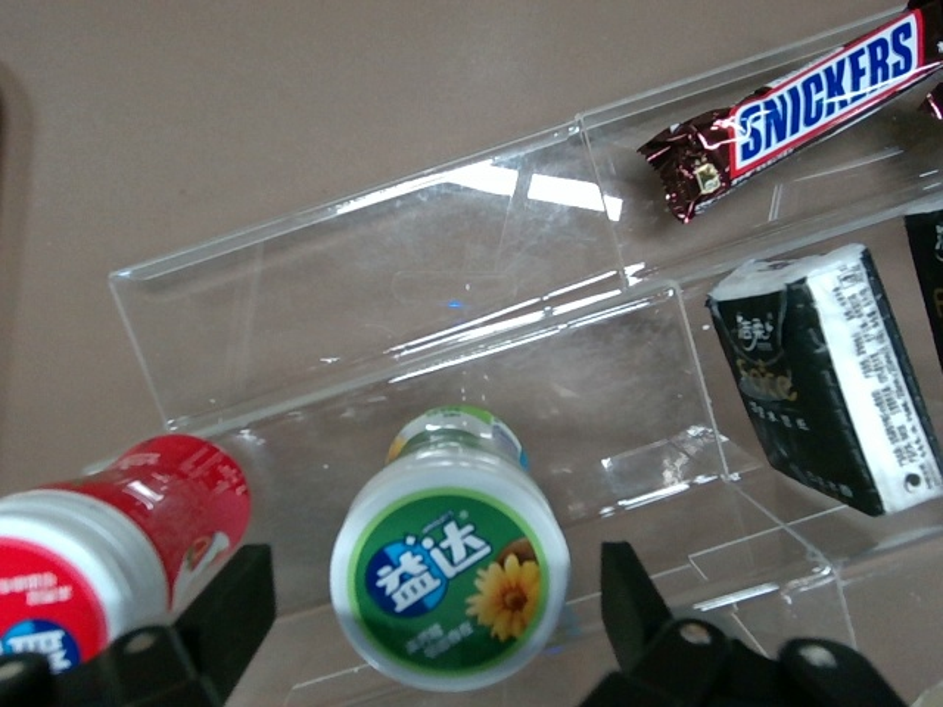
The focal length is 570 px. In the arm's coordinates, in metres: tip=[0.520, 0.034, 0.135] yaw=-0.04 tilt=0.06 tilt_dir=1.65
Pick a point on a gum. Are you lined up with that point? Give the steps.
Gum: pixel (450, 585)
Spot straight below the gripper: (442, 549)
Error right in the picture ≈ 0.004 m
Error up in the picture ≈ 0.003 m
Picture right, in the arm's axes = (cos(yaw), sin(yaw)) = (cos(-0.04), sin(-0.04)) = (0.999, -0.040)
Picture up, in the arm's axes = (-sin(yaw), cos(yaw)) = (0.040, 0.999)
Move = error right × picture right + error up × picture up = 0.004 × (0.999, -0.040) + 0.003 × (0.040, 0.999) = (0.004, 0.003) m
Target = tip + move = (0.520, 0.034) + (0.004, 0.003) = (0.524, 0.037) m
Distance to move = √(0.004² + 0.003²) = 0.005 m
Lined up (within 0.02 m)? 0.005 < 0.02, so yes
